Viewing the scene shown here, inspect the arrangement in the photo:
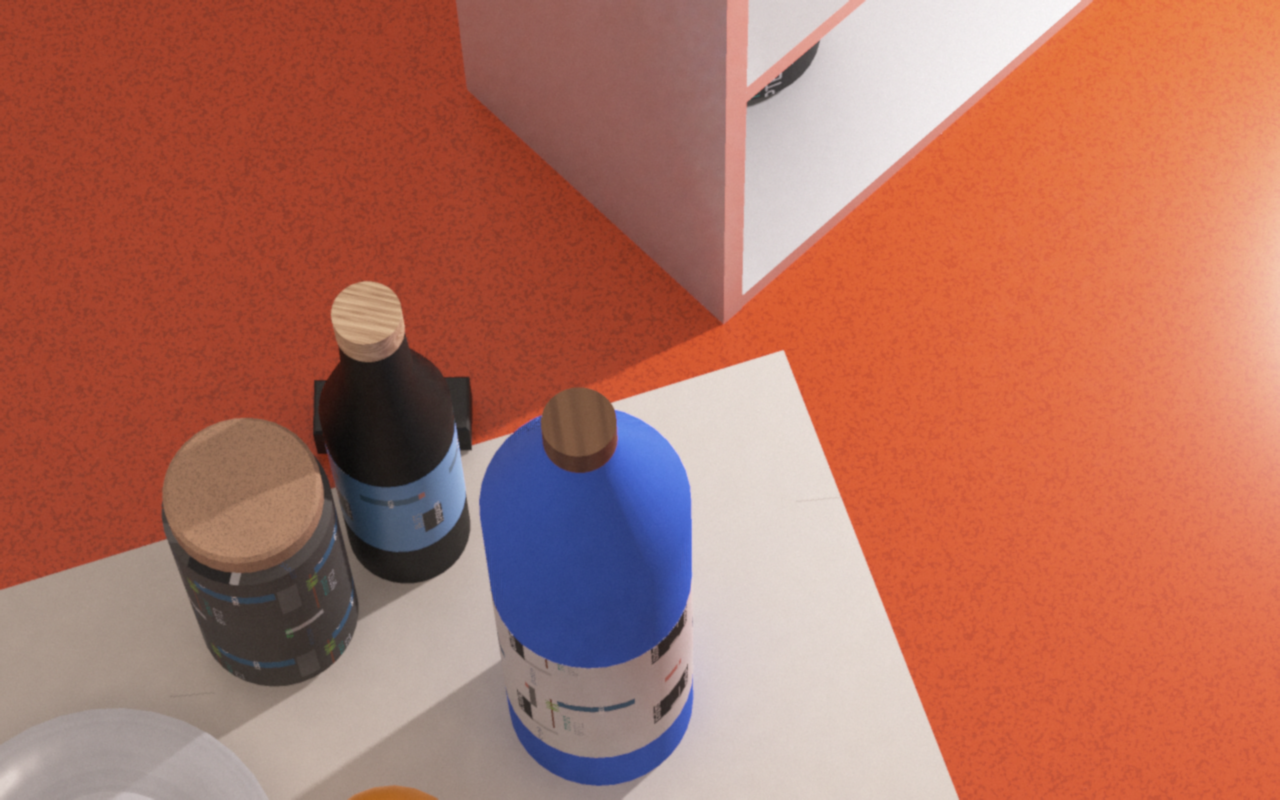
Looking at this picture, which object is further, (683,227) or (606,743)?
(683,227)

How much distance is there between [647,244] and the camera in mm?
1700

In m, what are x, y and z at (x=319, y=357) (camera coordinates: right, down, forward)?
(-0.160, -0.021, 1.689)

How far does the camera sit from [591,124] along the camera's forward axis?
1.646 m

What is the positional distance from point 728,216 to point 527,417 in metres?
0.157

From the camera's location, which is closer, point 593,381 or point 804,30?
point 804,30

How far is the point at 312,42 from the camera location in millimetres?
1768

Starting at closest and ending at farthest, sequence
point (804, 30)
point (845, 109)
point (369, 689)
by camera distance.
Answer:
point (804, 30), point (369, 689), point (845, 109)

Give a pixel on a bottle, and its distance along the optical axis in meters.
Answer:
(392, 443), 1.501 meters

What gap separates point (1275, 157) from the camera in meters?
1.728

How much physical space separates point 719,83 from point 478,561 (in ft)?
0.949

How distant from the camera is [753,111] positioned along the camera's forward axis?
5.678 feet

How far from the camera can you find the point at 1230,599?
1.625m

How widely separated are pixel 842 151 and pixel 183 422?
35.9cm

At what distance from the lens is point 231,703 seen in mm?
1611

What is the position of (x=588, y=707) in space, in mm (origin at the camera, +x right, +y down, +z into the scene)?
(-23, 136, 1494)

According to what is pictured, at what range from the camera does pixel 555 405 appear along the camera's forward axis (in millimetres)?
1331

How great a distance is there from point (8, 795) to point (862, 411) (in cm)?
45.2
